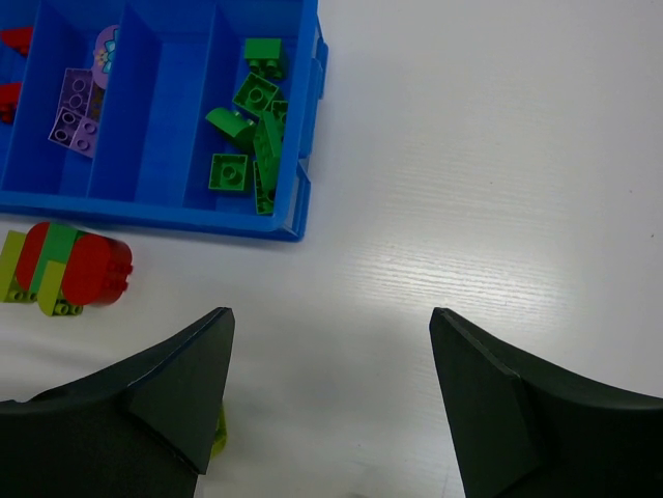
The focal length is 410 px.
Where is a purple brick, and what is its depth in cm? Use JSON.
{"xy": [77, 83], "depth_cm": 38.2}
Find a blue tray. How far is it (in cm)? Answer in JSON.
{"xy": [180, 67], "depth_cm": 39.1}
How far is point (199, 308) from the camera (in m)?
0.36
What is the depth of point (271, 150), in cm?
31.1
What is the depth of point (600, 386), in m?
0.07
